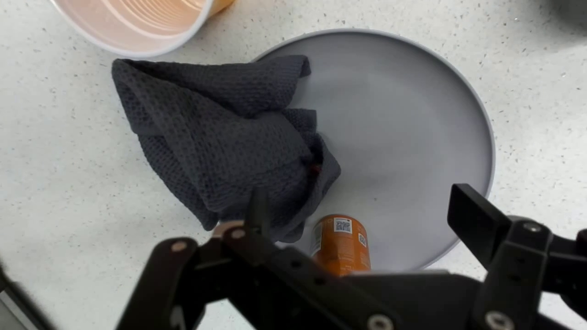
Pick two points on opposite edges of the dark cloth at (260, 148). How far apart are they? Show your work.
True span: about 14.4 cm
Edge pixels: (143, 152), (326, 147)
Apparent span = sqrt((326 - 143)^2 + (152 - 147)^2) = 183 px
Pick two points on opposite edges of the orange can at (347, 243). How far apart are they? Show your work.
True span: about 5.2 cm
Edge pixels: (314, 247), (367, 242)
Apparent span = sqrt((367 - 314)^2 + (247 - 242)^2) = 53 px
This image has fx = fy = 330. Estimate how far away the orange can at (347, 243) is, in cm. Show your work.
Distance from the camera = focal length * true span / apparent span = 330 * 5.2 / 53 = 32.4 cm
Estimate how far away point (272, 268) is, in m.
0.089
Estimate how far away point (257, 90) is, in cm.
25.8
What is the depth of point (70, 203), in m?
0.377
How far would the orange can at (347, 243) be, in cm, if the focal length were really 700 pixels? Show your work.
Distance from the camera = focal length * true span / apparent span = 700 * 5.2 / 53 = 68.7 cm
